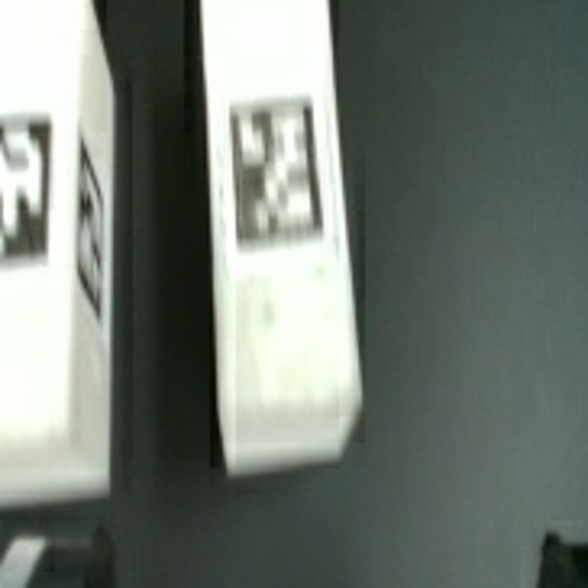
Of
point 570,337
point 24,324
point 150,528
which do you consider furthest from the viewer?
point 570,337

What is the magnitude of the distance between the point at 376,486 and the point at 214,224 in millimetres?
59

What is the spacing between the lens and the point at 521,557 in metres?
0.135

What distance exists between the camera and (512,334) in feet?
0.479

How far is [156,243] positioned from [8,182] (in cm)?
4.0

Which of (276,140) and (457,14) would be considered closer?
(276,140)

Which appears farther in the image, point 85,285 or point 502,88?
point 502,88

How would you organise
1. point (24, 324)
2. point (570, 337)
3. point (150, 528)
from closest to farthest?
point (24, 324) → point (150, 528) → point (570, 337)

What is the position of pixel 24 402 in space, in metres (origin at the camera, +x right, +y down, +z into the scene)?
(-0.053, 0.012, 0.101)

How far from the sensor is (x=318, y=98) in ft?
0.391

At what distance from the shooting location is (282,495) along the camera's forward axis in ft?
0.434

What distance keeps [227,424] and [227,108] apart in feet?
0.133

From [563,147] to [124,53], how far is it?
0.134 m

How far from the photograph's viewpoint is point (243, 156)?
0.377 feet

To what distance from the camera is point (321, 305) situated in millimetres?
110

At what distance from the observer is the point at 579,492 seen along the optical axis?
139 mm

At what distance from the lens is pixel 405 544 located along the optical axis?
0.133 meters

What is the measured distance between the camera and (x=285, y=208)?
11.3 cm

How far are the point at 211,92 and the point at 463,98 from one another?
0.083 m

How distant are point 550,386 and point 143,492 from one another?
0.368 ft

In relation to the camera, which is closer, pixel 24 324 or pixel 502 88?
pixel 24 324

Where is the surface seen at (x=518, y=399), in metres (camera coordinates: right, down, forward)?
(0.063, 0.017, 0.143)

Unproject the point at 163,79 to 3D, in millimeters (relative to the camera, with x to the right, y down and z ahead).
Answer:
(-38, -35, 150)
